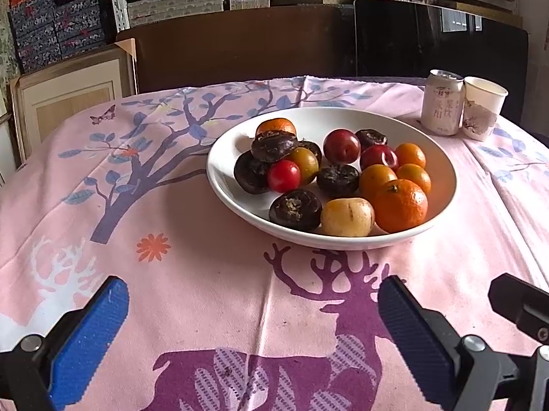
How far away from the viewer does the fruit at (344,218) sit? -> It's roughly 0.207 meters from the lens.
Which is the far one, the purple deer at (319,400) or the paper cup at (485,97)? -> My answer is the paper cup.
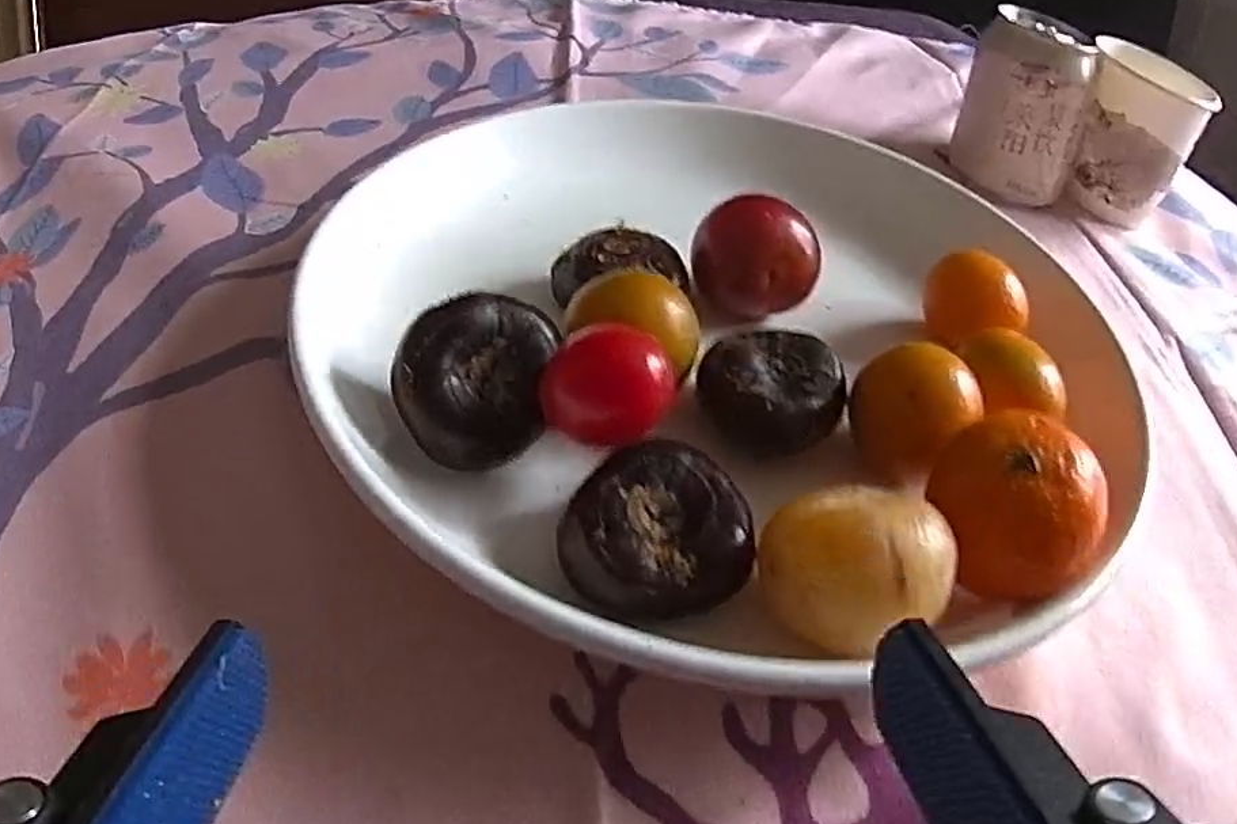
How far away from the viewer does the dark round fruit at (659,535) sit? -> It's roughly 0.173 meters from the lens.
Which is the far one, the dark chestnut at (771,388) or the white plate at (470,211)? -> My answer is the white plate.
